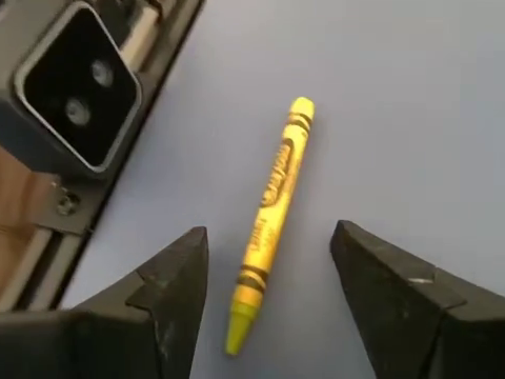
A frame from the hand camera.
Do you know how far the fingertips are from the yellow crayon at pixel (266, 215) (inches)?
0.5 inches.
